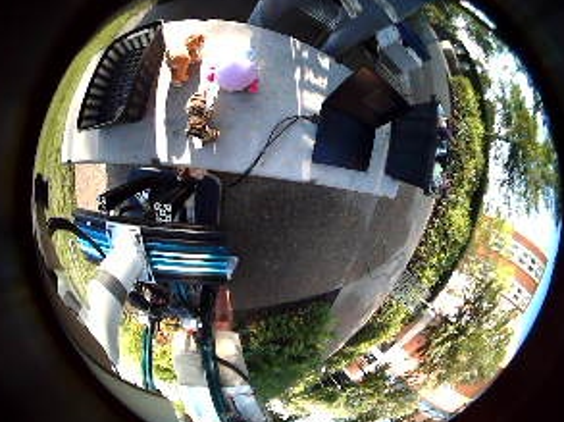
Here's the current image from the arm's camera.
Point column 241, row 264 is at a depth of 1247 mm.
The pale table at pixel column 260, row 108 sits 420 mm from the camera.
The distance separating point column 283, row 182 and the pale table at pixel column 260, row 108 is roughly 692 mm.
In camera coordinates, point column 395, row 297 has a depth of 3120 mm.
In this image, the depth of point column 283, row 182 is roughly 1094 mm.
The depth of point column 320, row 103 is 466 mm.
